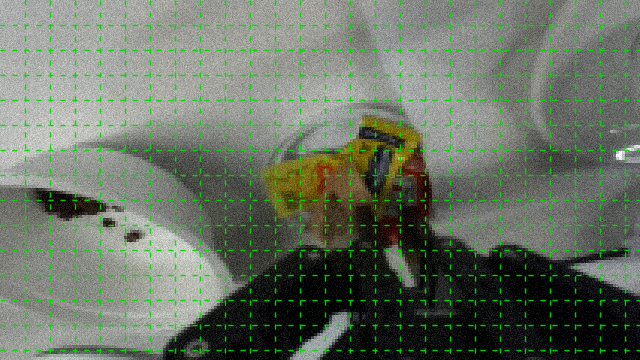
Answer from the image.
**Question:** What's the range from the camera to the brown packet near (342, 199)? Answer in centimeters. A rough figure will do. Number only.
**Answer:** 19

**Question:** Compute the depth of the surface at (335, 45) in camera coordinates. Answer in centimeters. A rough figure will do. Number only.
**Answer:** 16

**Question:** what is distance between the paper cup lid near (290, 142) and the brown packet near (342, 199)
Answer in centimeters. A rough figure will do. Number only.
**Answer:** 4

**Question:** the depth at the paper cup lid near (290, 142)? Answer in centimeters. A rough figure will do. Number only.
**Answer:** 19

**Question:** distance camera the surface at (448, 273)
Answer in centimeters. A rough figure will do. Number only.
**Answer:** 11

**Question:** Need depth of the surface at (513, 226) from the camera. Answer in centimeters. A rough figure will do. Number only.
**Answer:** 25

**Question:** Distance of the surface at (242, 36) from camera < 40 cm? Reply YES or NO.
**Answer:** YES

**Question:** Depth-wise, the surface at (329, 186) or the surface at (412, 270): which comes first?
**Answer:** surface at (412, 270)

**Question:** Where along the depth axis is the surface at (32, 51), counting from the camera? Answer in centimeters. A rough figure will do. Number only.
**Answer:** 16

